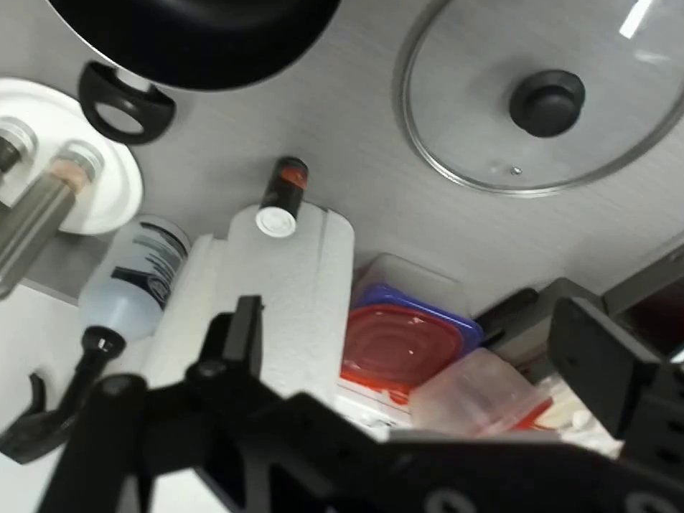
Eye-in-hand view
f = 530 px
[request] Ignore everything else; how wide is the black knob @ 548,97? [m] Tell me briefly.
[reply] Looks like 0.063 m.
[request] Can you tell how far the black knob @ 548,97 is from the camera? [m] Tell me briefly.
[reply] Looks like 0.445 m.
